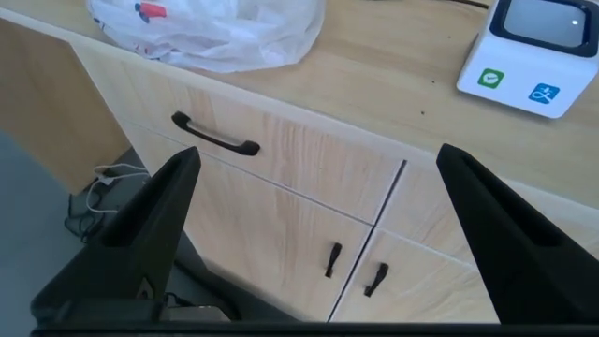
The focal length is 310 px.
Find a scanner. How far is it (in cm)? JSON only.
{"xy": [537, 51], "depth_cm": 26.4}
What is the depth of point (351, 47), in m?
0.353
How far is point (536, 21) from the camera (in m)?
0.282
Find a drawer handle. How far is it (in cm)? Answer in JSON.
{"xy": [215, 136], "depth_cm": 38.9}
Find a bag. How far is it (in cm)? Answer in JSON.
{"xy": [207, 27], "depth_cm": 24.9}
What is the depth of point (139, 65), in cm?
33.7
